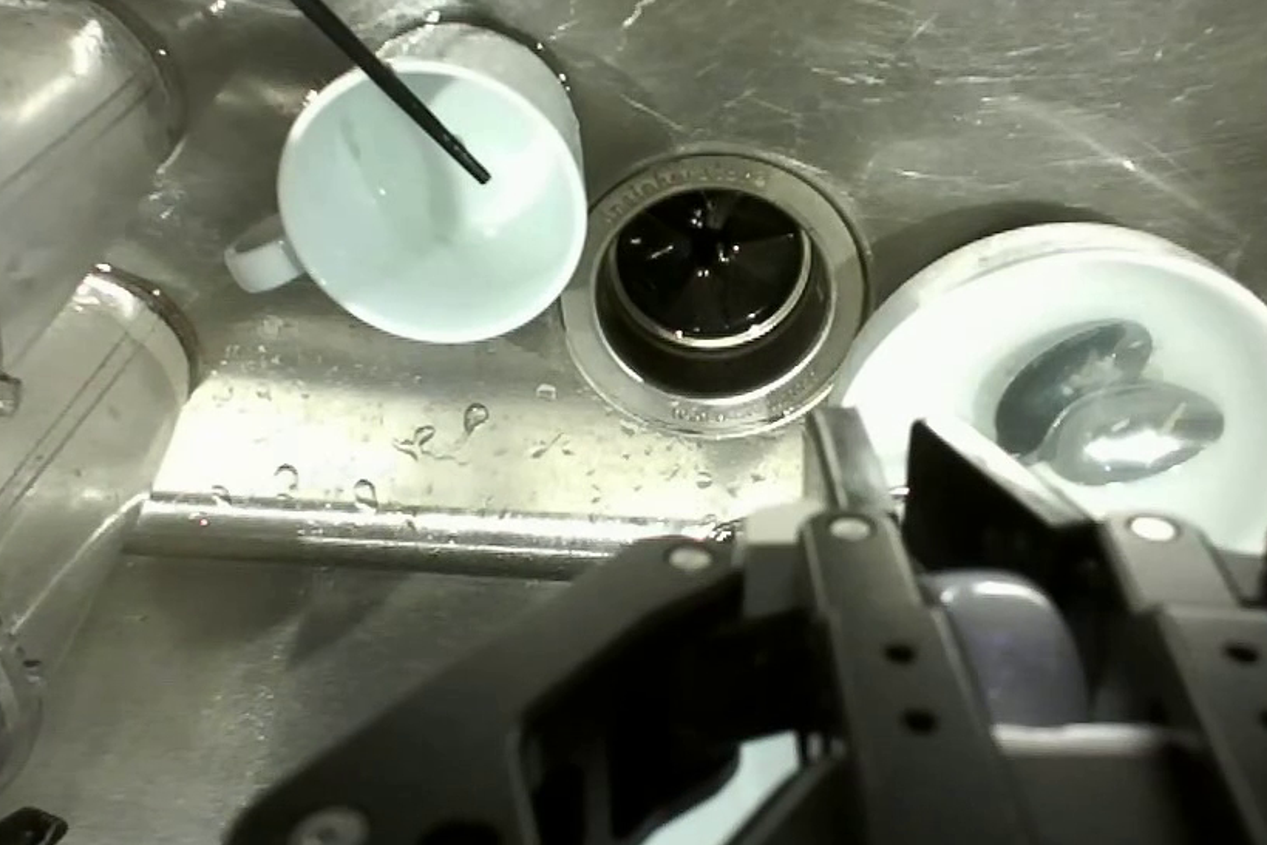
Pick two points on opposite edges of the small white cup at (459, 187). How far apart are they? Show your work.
True size ≈ 8.6 cm
Endpoints: (290, 137), (584, 225)
Size in the image = sqrt((584 - 290)^2 + (225 - 137)^2) = 307 px
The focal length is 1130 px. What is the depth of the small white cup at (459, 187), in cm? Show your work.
Depth = focal length * true size / size in the image = 1130 * 8.6 / 307 = 31.7 cm
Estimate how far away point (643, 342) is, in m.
0.449
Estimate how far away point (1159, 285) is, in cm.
36.5
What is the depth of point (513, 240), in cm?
33.7
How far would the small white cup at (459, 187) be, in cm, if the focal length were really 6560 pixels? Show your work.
Depth = focal length * true size / size in the image = 6560 * 8.6 / 307 = 183.8 cm
